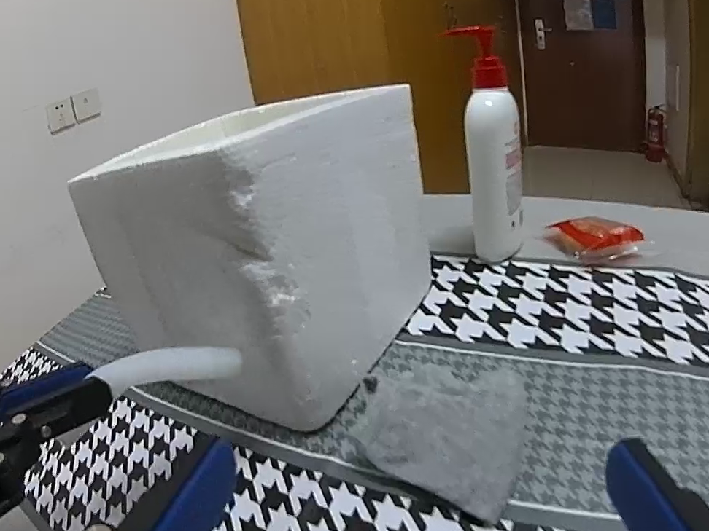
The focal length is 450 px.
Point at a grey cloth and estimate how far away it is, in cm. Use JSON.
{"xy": [448, 435], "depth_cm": 20.6}
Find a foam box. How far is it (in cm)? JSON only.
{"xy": [266, 231], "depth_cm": 17.7}
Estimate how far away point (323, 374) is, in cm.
22.9
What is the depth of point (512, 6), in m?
2.869
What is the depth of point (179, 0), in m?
1.036
